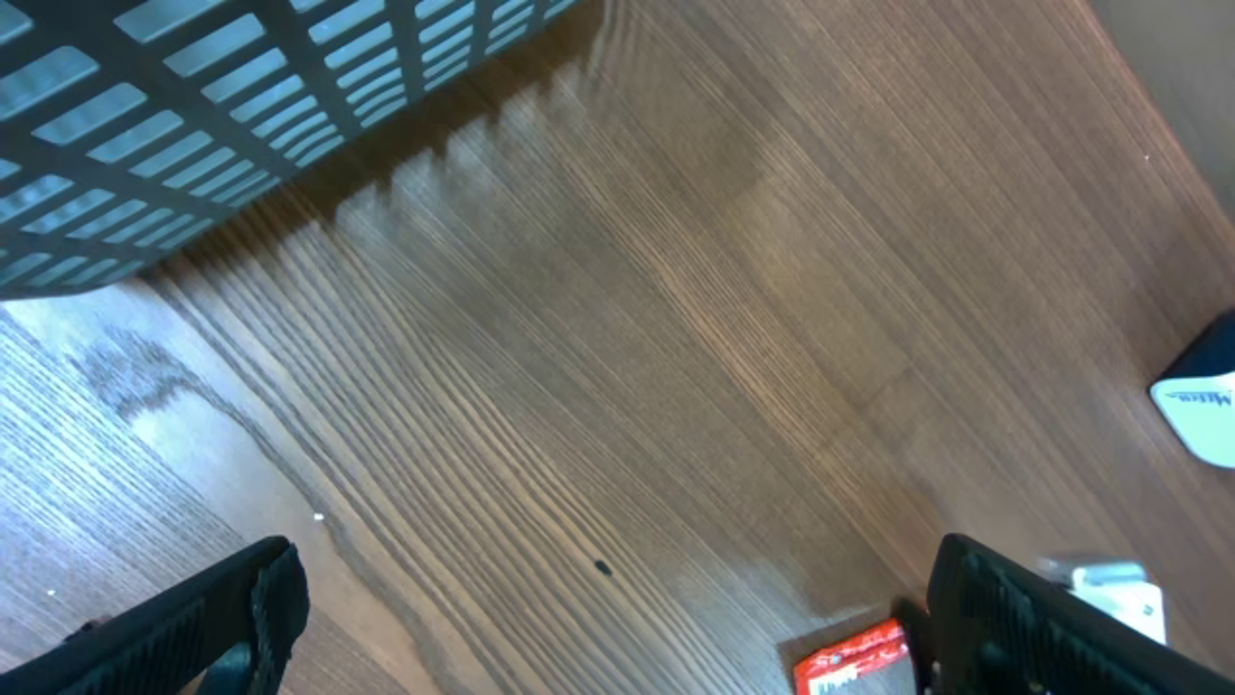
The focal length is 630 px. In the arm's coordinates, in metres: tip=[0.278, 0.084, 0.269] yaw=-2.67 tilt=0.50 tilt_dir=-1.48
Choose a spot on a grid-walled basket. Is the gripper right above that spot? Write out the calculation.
Grid-walled basket: pixel (178, 99)
Spot straight below the gripper: (520, 407)
Gap right in the image ≈ -0.108 m
Gap up in the image ≈ 0.106 m
Image right, in the arm's axes = (cos(yaw), sin(yaw)) = (cos(-2.67), sin(-2.67)) = (-0.891, -0.454)
Image up, in the arm's axes = (-sin(yaw), cos(yaw)) = (0.454, -0.891)
Move = gap right × image right + gap up × image up = -0.108 × (-0.891, -0.454) + 0.106 × (0.454, -0.891) = (0.144, -0.045) m
Target = tip + move = (0.278, 0.084) + (0.144, -0.045) = (0.422, 0.039) m
Length of the move = √(0.144² + (-0.045)²) = 0.151 m
Lined up (within 0.02 m)? 0.151 ≥ 0.02, so no
